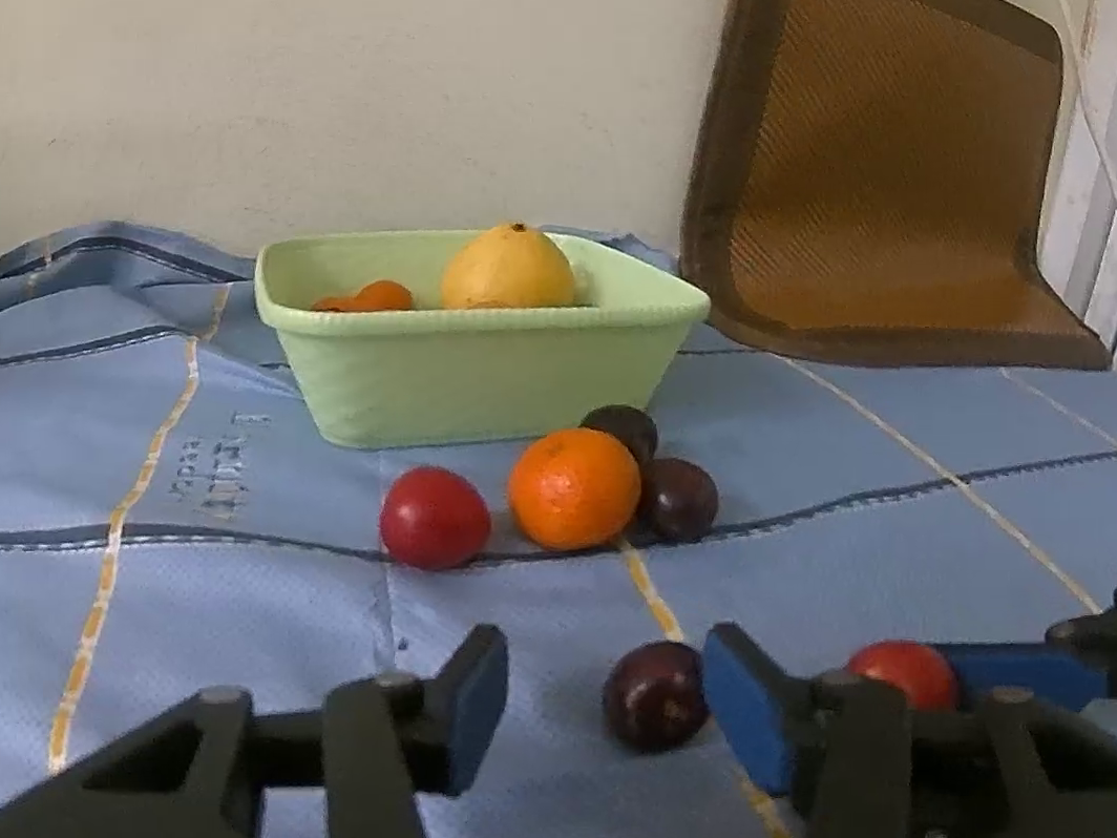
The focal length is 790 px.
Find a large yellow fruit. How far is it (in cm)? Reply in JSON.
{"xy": [512, 268], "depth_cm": 34.5}
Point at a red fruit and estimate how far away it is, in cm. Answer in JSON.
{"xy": [437, 524], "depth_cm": 20.5}
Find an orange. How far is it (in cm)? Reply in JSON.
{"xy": [576, 481], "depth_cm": 22.0}
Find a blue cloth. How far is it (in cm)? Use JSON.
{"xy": [116, 424], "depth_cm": 25.6}
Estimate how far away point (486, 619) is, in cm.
19.8
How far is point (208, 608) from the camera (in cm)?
18.2
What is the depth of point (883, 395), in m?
0.385
